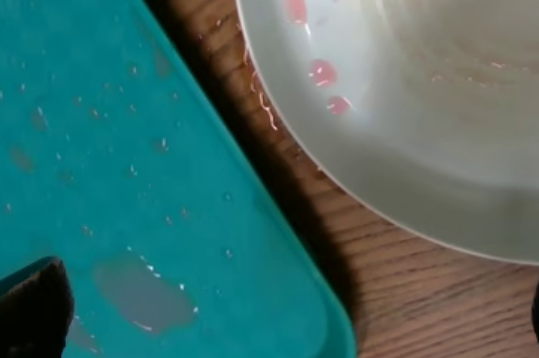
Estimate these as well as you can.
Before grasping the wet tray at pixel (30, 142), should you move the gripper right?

no

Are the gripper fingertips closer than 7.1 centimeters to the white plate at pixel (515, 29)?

no

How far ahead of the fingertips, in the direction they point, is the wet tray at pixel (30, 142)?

12.8 centimeters

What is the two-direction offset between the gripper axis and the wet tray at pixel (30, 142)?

left: 12.8 centimeters, down: 3.7 centimeters

